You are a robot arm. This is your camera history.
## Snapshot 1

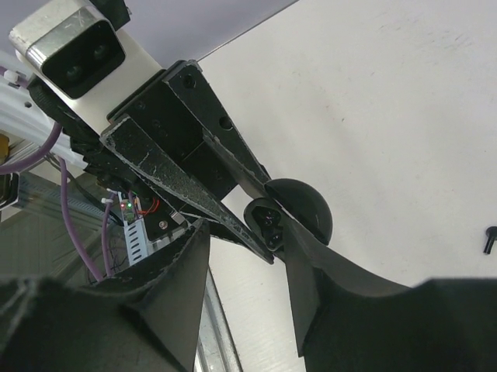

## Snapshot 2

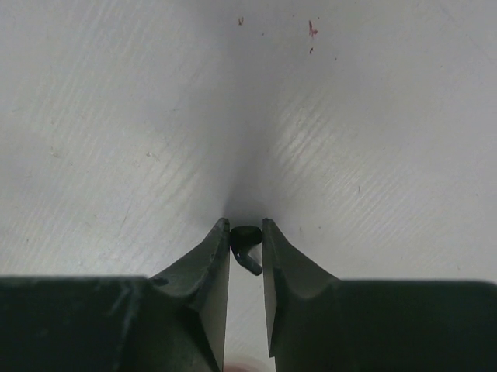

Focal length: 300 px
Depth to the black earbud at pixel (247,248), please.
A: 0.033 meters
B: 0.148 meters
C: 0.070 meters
B
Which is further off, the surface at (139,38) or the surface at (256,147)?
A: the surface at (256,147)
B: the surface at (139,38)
A
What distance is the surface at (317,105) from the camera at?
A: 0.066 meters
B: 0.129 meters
B
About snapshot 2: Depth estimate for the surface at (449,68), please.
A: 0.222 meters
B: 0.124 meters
B
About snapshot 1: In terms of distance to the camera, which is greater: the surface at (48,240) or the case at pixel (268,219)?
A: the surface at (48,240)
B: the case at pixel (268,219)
A
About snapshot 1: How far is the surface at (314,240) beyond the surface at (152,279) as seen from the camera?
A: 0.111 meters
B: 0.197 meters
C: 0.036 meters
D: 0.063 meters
C
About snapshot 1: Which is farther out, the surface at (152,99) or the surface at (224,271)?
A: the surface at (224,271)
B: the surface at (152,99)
A
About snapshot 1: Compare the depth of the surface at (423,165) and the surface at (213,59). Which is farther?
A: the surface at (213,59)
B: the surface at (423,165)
A
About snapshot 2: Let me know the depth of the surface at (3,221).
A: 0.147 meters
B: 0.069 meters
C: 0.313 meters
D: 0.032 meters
A
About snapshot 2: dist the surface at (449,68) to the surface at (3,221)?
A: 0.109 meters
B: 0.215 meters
B
